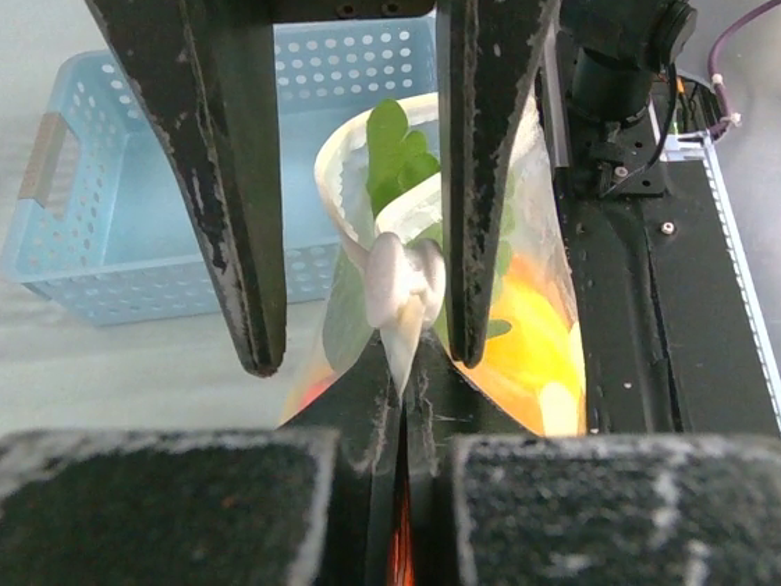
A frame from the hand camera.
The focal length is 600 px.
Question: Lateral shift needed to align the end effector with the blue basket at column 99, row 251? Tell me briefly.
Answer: Probably 0.237 m to the left.

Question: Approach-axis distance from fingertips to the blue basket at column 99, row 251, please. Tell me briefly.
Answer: Roughly 0.212 m ahead of the tips.

